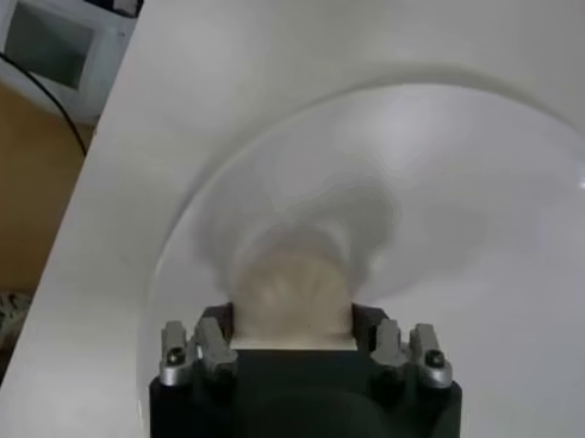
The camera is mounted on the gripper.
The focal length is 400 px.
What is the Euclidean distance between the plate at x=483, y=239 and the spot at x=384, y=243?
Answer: That's roughly 0.059 metres.
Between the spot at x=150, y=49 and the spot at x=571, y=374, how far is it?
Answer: Approximately 0.327 metres.
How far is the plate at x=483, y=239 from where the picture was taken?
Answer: The depth is 0.243 metres.
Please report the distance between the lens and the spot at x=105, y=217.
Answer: That's 0.242 metres.
